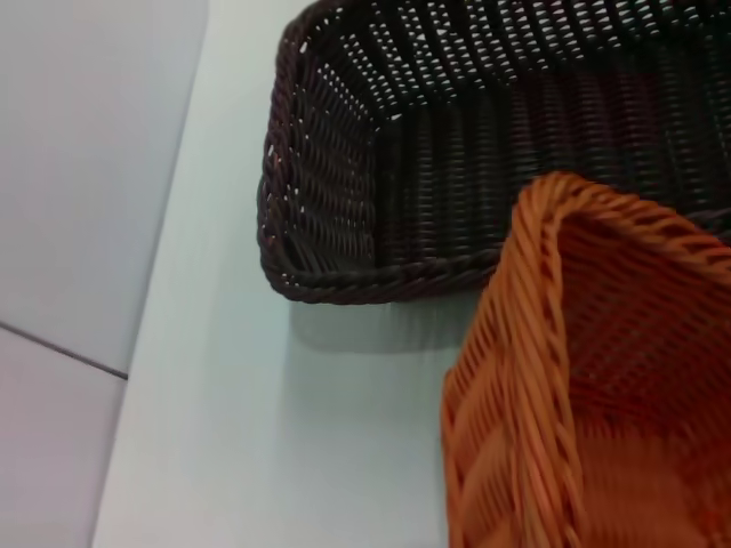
> How much farther away does pixel (x=237, y=33) sit than pixel (x=248, y=263) in mm? A rough figure will do.
approximately 119 millimeters
> In terms of distance to the camera, which is greater: the brown basket seen at (x=458, y=150) or pixel (x=264, y=48)?
pixel (x=264, y=48)
> How far from the camera would you say pixel (x=496, y=236) is in mm? A rough figure will do.
approximately 412 millimeters
> What's the distance from my viewpoint to pixel (x=217, y=427) in mm? A rough figure will do.
approximately 465 millimeters
> How far away does pixel (x=16, y=457) sit from the point where this was shot in mm? A rough figure will do.
approximately 417 millimeters
> what is distance of pixel (x=539, y=37) to the camera
(in mm) A rough figure will do.
approximately 440 millimeters
> How far is pixel (x=16, y=457) away from the brown basket seen at (x=458, y=150) in mm? A rough figure will do.
approximately 332 millimeters
